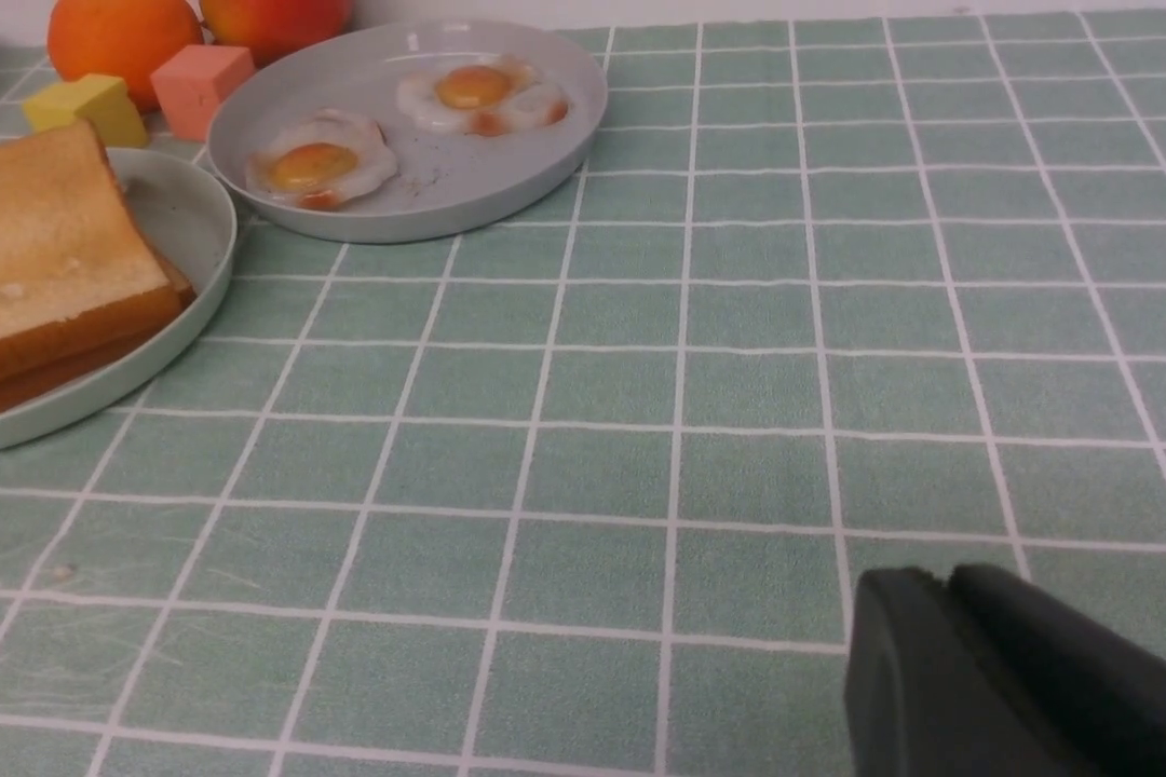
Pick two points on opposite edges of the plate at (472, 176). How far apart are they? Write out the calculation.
Actual span ≈ 18.1 cm
Opposite edges: (211, 158), (606, 105)
Apparent span = √((606 - 211)² + (158 - 105)²) = 399 px
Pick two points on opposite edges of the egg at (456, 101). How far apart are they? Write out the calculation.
Actual span ≈ 7.8 cm
Opposite edges: (401, 112), (556, 84)
Apparent span = √((556 - 401)² + (112 - 84)²) = 158 px
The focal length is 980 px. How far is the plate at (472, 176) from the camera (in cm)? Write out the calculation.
Depth = focal length · actual span / apparent span = 980 · 18.1 / 399 = 44.5 cm
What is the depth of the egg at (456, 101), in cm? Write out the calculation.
Depth = focal length · actual span / apparent span = 980 · 7.8 / 158 = 48.4 cm
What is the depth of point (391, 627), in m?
0.275
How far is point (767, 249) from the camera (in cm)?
38.5
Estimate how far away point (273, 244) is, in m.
0.423
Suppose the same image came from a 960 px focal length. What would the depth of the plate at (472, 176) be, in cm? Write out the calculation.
Depth = focal length · actual span / apparent span = 960 · 18.1 / 399 = 43.5 cm
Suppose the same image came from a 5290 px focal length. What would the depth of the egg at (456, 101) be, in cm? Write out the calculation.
Depth = focal length · actual span / apparent span = 5290 · 7.8 / 158 = 261.2 cm
